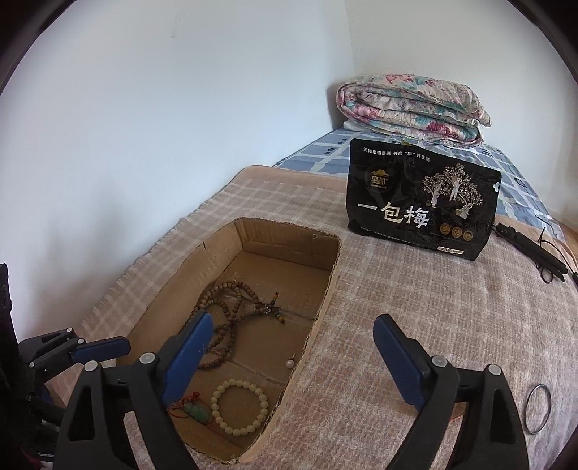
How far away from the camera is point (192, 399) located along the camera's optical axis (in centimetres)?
18.1

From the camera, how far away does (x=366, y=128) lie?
0.898m

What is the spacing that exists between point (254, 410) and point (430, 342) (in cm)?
19.9

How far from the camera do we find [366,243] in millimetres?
333

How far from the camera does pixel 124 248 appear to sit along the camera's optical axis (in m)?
0.356

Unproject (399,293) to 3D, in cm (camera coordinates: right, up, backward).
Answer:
(13.7, -5.3, -25.6)

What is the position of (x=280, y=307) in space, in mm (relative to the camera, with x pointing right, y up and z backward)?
(-12, -67, -261)

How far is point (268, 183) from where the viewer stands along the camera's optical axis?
1.729 ft

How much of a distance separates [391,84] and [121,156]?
3.286ft

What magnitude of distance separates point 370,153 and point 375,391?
294 millimetres

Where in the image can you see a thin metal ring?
[538, 409]

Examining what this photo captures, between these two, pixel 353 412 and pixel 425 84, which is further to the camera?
pixel 425 84

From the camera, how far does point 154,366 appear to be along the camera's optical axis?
6.5 centimetres

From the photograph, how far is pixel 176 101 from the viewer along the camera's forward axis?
345mm

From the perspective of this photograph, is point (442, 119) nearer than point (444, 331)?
No

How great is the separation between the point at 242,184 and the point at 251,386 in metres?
0.468

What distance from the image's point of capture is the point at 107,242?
318 millimetres

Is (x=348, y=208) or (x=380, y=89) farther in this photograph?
(x=380, y=89)
